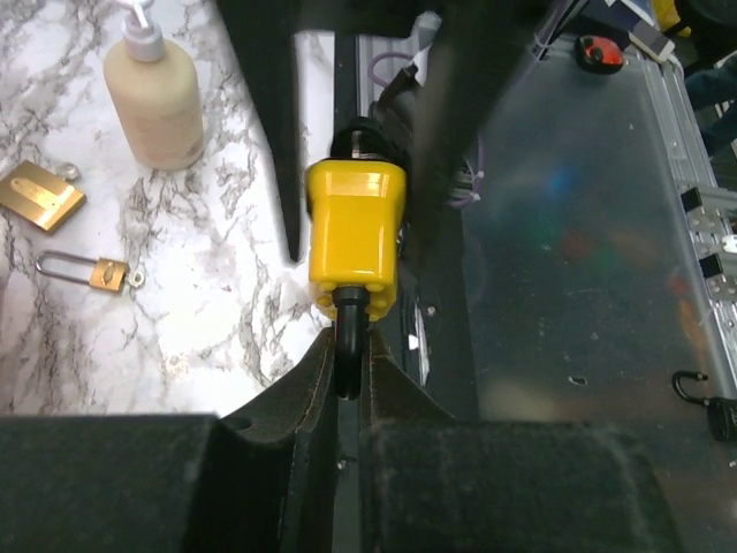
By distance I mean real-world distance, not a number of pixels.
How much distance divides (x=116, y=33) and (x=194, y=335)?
0.382 metres

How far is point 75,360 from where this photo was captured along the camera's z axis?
0.404 m

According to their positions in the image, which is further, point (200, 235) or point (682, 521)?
point (682, 521)

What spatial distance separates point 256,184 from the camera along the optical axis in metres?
0.510

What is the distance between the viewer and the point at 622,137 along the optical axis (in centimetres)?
70.2

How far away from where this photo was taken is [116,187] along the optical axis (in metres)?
0.468

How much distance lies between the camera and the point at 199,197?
48.8 centimetres

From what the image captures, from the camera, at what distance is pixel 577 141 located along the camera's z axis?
67.3cm

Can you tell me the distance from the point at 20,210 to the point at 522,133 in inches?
24.09

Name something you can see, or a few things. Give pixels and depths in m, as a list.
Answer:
- cream pump bottle (153, 99): 0.388 m
- brass plate (40, 197): 0.428 m
- small brass padlock (99, 273): 0.427 m

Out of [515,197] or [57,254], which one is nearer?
[57,254]

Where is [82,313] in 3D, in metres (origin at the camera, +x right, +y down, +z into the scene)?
(-0.271, 0.030, 0.418)

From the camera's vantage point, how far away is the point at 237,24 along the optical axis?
9.6cm

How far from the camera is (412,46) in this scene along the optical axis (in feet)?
2.113

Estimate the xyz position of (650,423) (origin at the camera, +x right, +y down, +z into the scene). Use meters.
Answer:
(0.335, 0.170, 0.538)

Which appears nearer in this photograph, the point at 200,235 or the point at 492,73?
the point at 492,73

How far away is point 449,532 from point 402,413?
0.052 meters

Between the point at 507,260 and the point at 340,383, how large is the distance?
50.2 cm
